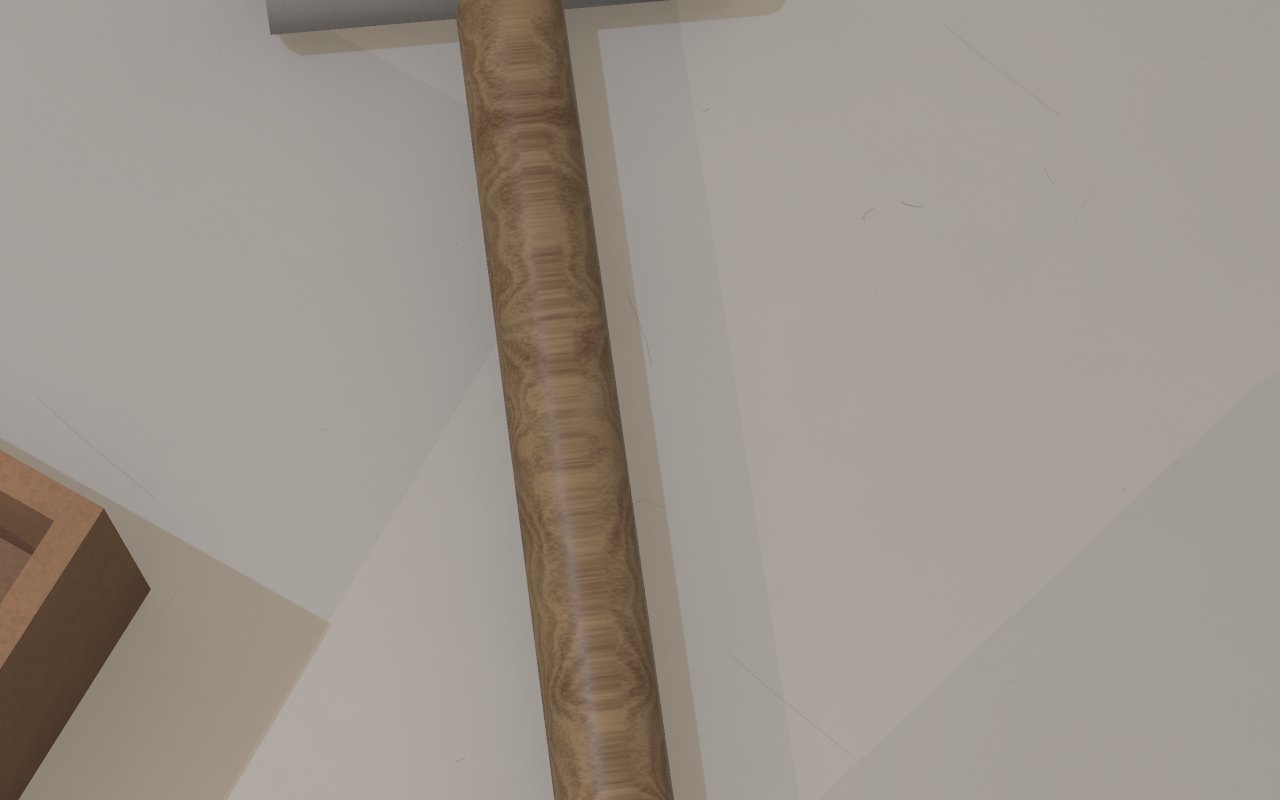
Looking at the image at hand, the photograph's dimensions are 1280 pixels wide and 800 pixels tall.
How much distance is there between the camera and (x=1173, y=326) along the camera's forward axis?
53.8 centimetres

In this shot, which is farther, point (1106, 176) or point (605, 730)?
point (1106, 176)

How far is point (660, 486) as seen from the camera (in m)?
0.516

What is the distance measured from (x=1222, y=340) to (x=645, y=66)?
5.90 inches

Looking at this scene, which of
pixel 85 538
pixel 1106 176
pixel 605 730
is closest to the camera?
pixel 85 538

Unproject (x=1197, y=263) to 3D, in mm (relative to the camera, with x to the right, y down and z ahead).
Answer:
(131, -32, 543)

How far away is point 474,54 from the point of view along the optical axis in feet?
1.704

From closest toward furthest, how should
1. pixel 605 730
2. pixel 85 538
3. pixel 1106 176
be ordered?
pixel 85 538 < pixel 605 730 < pixel 1106 176

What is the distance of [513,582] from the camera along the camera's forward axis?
507 millimetres

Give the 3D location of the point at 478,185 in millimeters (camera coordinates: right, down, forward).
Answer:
(-36, -48, 517)

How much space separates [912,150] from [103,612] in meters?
0.215

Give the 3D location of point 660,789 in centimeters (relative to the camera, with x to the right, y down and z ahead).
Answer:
(0.4, 8.0, 47.6)

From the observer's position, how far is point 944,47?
0.553m

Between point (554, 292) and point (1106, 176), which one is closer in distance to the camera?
point (554, 292)

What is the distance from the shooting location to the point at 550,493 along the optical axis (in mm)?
489

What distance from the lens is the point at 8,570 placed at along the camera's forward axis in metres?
0.494

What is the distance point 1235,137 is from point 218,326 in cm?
24.5

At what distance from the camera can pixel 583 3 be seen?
1.754ft

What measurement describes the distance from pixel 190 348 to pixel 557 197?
8.9 cm

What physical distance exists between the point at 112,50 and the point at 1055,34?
0.224m

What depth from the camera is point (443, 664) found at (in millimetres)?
501

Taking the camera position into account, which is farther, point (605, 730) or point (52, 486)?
point (605, 730)

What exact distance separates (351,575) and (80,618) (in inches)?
2.74
